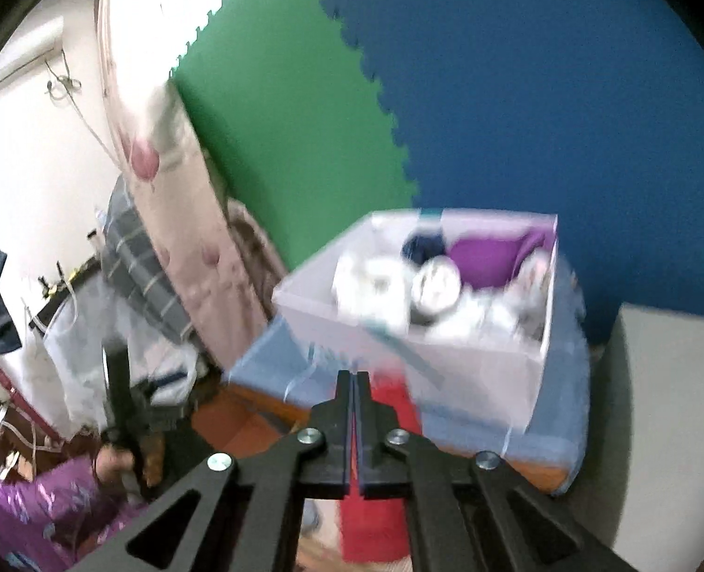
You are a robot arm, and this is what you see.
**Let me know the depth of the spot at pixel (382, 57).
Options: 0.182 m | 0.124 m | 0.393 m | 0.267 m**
0.393 m

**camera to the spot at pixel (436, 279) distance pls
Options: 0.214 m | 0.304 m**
0.304 m

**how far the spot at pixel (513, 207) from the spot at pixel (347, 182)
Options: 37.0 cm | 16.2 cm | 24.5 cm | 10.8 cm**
37.0 cm

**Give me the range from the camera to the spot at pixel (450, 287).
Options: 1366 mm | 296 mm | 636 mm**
296 mm

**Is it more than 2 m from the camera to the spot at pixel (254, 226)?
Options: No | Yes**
No

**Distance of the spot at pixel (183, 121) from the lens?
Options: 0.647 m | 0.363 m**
0.647 m

